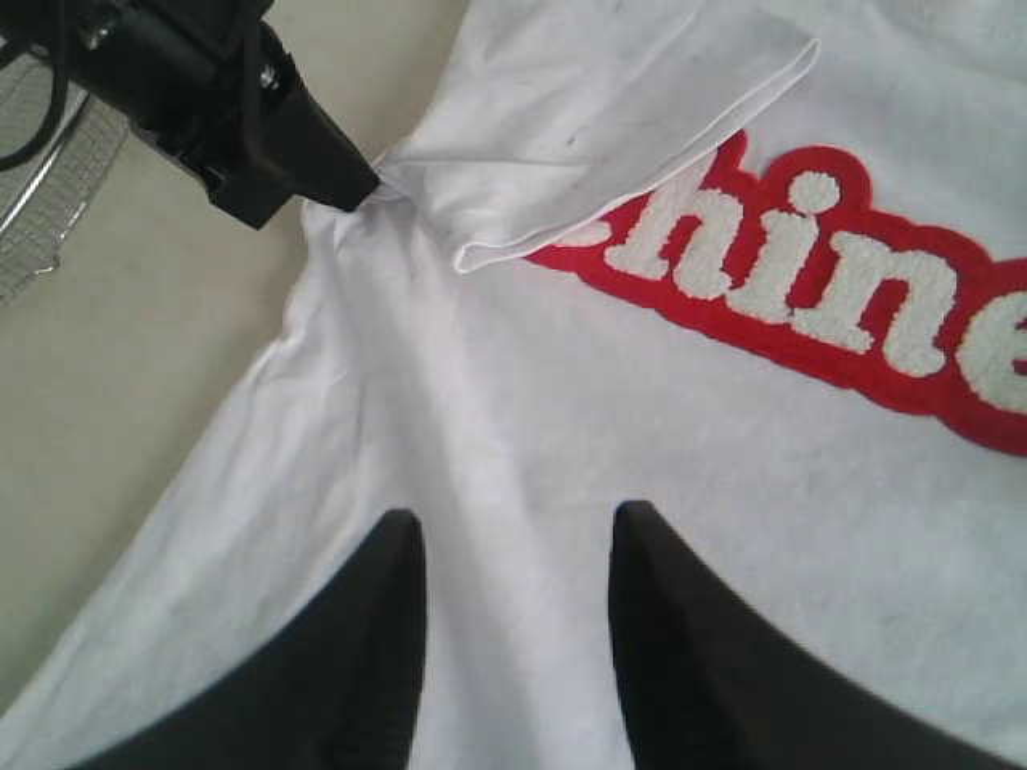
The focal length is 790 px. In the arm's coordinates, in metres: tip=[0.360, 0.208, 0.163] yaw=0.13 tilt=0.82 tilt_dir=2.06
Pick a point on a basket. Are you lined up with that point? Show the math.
Basket: at (48, 210)
Spot straight below the gripper: (677, 635)
Error right in the image ≈ -0.316 m
Error up in the image ≈ 0.217 m
Image right, in the arm's axes = (cos(yaw), sin(yaw)) = (cos(0.13), sin(0.13)) = (0.992, 0.130)
Image up, in the arm's axes = (-sin(yaw), cos(yaw)) = (-0.130, 0.992)
Move = error right × image right + error up × image up = -0.316 × (0.992, 0.130) + 0.217 × (-0.130, 0.992) = (-0.342, 0.174) m
Target = tip + move = (0.360, 0.208) + (-0.342, 0.174) = (0.018, 0.382) m
Length of the move = √((-0.342)² + 0.174²) = 0.384 m
Lined up (within 0.02 m)? 0.384 ≥ 0.02, so no
